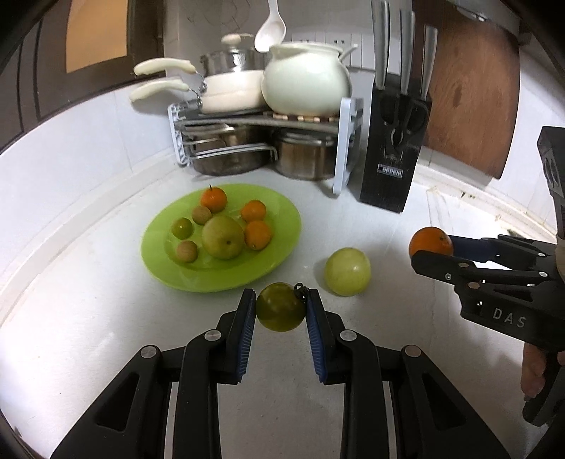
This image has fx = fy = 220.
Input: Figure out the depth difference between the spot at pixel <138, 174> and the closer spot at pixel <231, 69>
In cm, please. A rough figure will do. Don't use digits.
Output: Eight centimetres
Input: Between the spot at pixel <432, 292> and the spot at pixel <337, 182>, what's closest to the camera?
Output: The spot at pixel <432, 292>
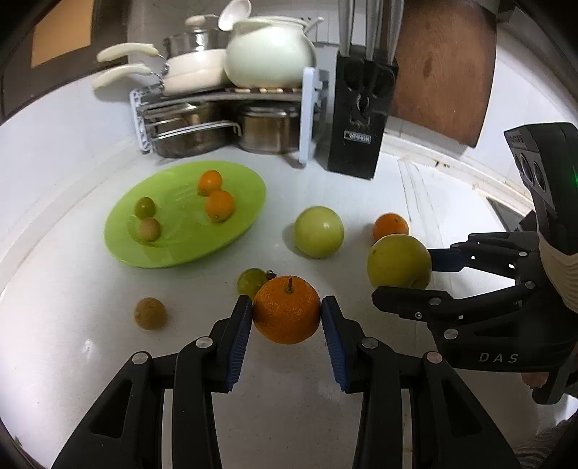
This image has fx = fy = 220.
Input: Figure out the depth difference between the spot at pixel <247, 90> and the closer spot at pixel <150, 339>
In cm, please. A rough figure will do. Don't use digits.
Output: Fourteen centimetres
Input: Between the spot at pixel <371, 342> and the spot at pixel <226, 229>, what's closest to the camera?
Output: The spot at pixel <371, 342>
